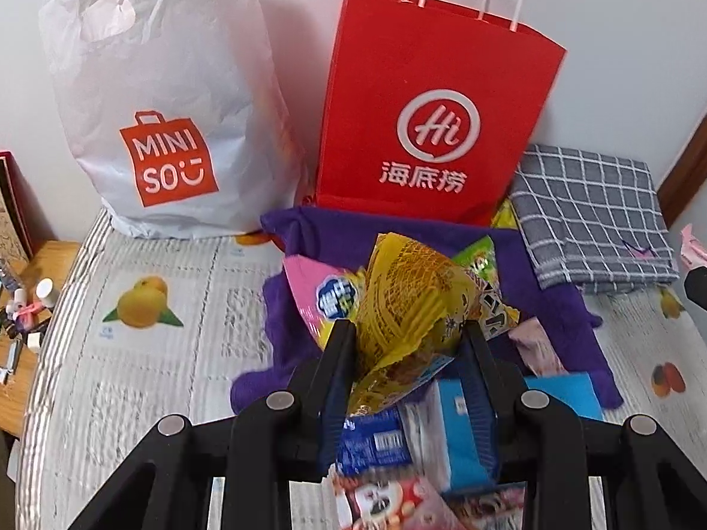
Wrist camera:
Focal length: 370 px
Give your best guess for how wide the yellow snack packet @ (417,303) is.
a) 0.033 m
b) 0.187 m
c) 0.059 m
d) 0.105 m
a

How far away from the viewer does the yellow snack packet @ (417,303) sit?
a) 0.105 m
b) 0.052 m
a

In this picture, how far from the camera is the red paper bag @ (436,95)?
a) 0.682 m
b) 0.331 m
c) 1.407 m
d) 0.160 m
b

